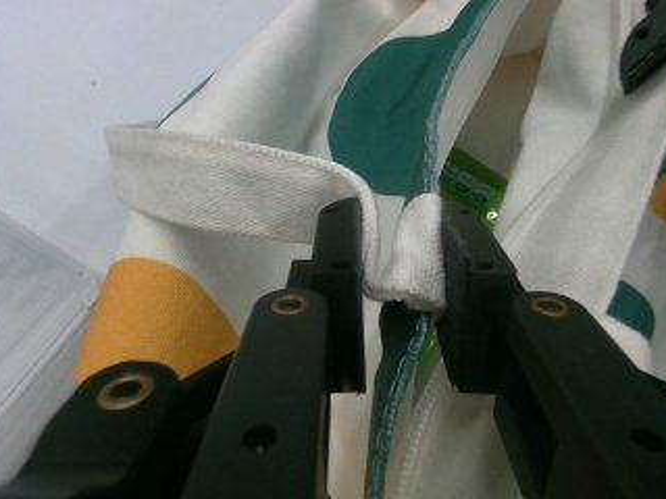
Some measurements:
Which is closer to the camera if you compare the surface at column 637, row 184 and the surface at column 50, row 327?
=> the surface at column 637, row 184
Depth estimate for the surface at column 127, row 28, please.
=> about 0.284 m
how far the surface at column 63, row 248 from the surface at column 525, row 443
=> about 0.227 m
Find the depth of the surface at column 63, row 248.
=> about 0.226 m
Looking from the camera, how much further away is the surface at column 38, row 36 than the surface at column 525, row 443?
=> about 0.215 m
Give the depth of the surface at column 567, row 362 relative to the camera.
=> about 0.059 m
